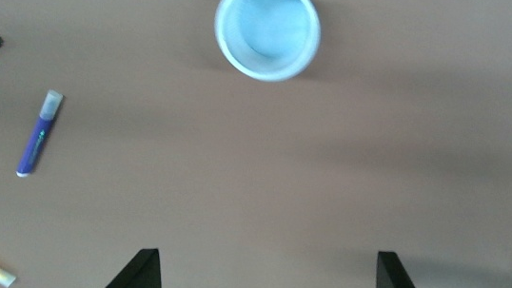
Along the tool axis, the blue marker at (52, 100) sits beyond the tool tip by 12 inches.
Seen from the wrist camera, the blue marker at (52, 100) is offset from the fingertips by 11 inches left.
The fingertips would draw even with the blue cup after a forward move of 11 inches.
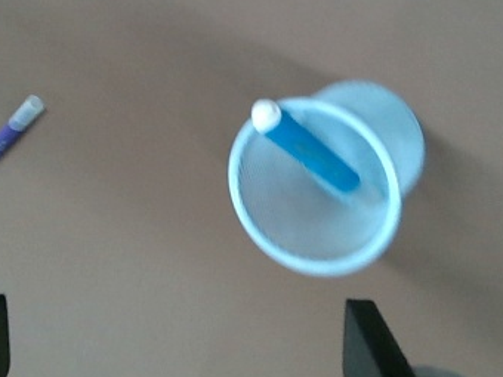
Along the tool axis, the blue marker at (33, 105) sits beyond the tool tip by 13 inches.
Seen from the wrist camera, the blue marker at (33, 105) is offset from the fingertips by 6 inches left.
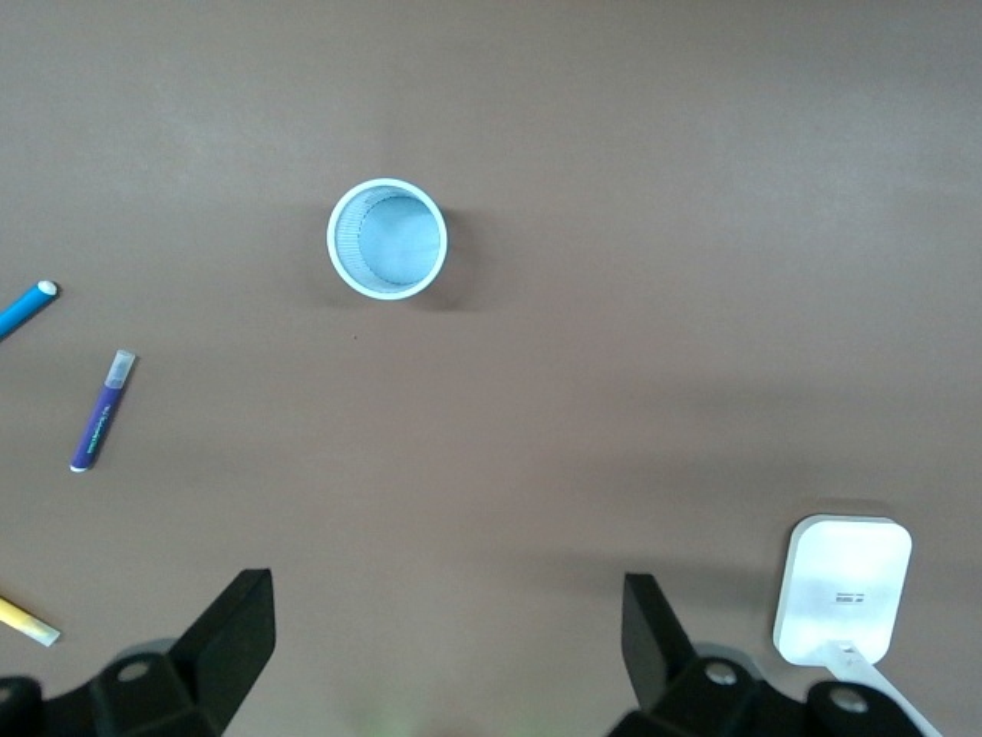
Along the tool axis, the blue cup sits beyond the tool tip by 15 inches.
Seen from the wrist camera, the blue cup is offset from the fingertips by 3 inches left.
